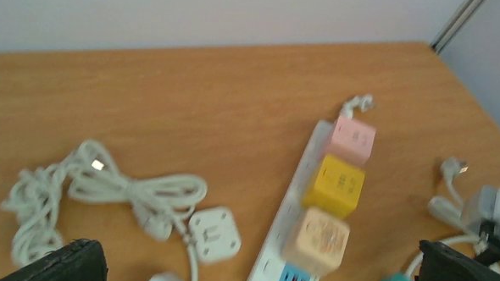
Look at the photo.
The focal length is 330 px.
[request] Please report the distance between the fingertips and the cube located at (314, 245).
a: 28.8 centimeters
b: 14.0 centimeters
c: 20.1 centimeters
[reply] a
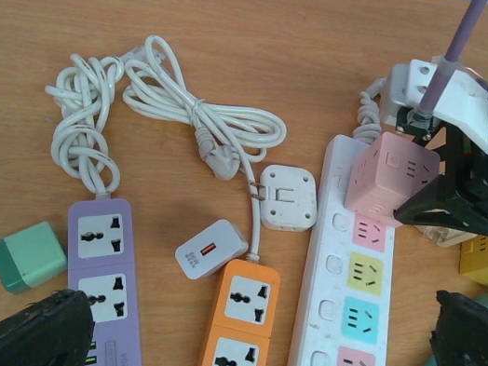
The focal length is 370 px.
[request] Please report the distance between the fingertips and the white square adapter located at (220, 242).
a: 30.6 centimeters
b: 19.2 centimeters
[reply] b
